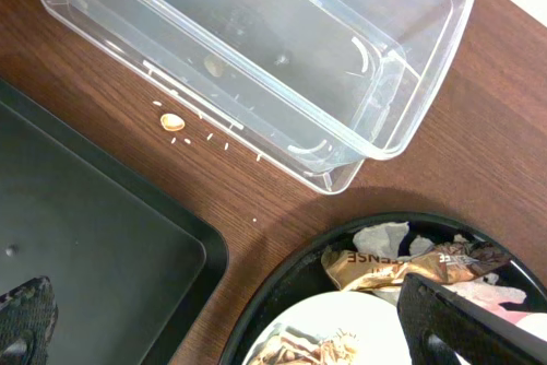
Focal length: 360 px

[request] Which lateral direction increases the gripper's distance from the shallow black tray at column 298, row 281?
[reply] left
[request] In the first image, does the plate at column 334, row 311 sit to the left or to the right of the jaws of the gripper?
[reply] right
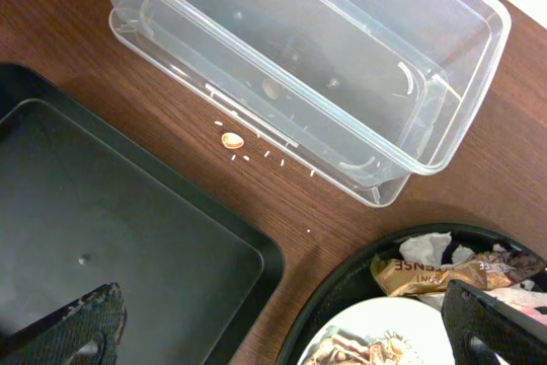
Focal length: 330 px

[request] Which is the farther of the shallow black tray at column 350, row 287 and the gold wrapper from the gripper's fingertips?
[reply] the gold wrapper
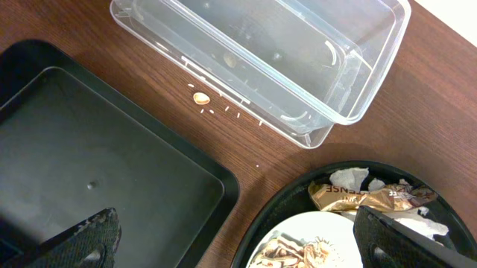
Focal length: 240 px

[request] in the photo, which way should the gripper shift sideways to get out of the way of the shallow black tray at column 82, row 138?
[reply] right
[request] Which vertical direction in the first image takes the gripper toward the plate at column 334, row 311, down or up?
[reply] down
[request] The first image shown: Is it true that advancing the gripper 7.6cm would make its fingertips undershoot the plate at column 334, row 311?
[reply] yes
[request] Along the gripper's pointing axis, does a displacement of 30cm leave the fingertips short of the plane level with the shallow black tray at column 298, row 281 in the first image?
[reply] no
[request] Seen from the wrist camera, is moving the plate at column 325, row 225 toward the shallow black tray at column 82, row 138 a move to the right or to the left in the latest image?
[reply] left
